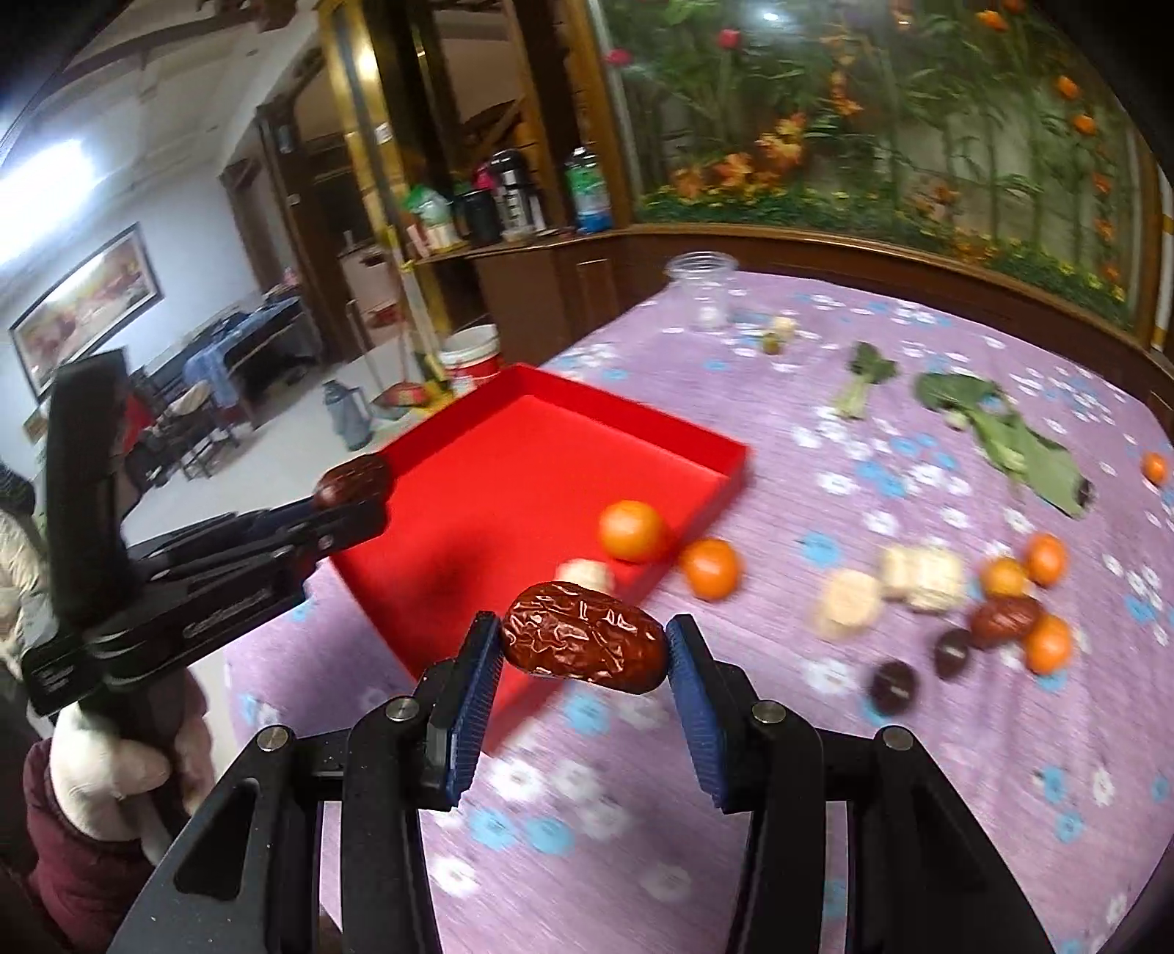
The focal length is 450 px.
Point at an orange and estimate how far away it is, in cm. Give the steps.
Location: (711, 564)
Opposite edges: (699, 540), (726, 596)
Apparent size = sqrt((726 - 699)^2 + (596 - 540)^2) = 62 px
Actual size: about 3.3 cm
Distance from the camera = focal length * actual size / apparent size = 450 * 3.3 / 62 = 24.0 cm
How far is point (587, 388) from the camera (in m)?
0.353
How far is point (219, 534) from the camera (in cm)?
16.2
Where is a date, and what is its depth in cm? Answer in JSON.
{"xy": [569, 630], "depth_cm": 10.4}
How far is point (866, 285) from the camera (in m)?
0.961
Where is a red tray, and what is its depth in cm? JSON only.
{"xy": [507, 478], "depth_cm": 33.4}
